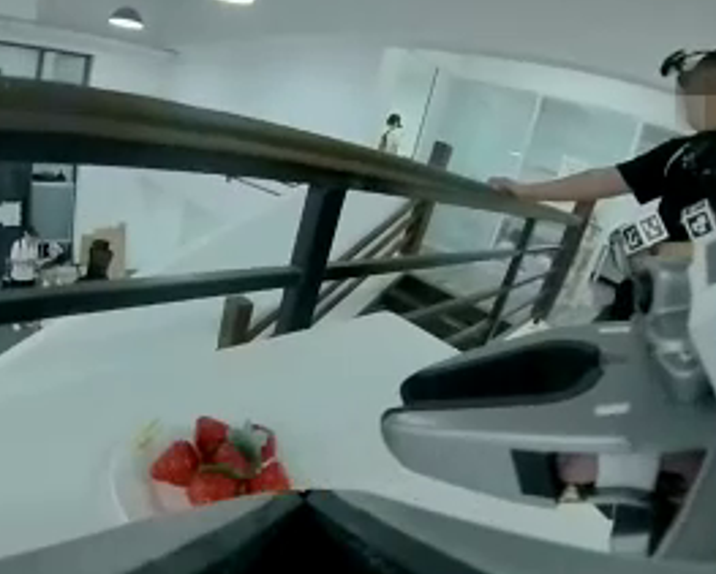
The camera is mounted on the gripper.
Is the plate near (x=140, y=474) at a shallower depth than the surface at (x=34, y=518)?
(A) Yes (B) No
(B)
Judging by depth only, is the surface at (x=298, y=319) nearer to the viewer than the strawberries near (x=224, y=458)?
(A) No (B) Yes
(A)
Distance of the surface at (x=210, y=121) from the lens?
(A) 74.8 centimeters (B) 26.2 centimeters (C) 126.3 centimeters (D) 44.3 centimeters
(D)
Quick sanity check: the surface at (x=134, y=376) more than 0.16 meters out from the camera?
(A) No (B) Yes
(B)
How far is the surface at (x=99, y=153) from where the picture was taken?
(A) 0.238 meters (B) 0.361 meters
(B)
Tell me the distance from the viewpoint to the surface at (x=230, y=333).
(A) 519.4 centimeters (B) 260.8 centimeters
(B)
